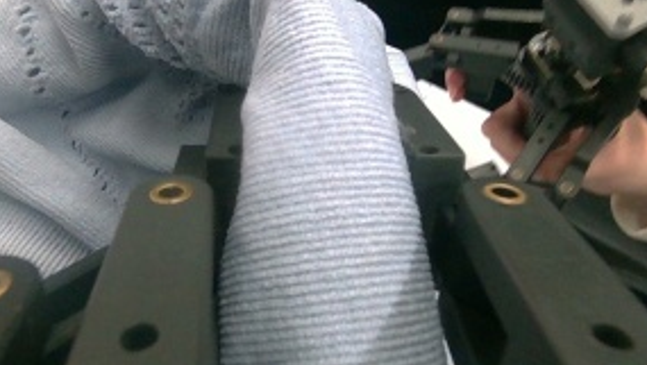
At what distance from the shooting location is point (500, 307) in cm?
6.8

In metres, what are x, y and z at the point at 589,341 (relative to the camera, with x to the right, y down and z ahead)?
(0.028, 0.017, 0.056)

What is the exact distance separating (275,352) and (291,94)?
4.3 centimetres

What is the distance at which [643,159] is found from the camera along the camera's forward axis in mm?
305

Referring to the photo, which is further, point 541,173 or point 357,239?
point 541,173

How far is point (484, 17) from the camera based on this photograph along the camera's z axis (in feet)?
0.981

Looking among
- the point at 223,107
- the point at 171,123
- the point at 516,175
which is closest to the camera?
the point at 223,107

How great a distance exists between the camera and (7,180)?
11.9 centimetres

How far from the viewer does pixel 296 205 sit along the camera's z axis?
0.078 metres

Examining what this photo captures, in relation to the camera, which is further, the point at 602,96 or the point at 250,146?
the point at 602,96

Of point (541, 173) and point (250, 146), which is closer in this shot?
point (250, 146)

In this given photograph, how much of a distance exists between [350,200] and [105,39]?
8.0 cm

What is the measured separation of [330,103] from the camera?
8.4 centimetres

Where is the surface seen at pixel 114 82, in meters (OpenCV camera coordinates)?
(-0.057, -0.027, 0.129)

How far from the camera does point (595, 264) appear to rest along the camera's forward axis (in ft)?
0.221

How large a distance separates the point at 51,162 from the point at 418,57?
224 mm

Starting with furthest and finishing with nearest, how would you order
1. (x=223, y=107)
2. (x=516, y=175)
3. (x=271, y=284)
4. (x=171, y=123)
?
1. (x=516, y=175)
2. (x=171, y=123)
3. (x=223, y=107)
4. (x=271, y=284)

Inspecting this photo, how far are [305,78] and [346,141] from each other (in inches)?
0.56

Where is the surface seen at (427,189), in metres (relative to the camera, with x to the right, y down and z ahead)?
(0.019, 0.001, 0.091)

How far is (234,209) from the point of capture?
0.287 ft

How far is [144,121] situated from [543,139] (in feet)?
0.678

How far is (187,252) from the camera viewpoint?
6.5cm
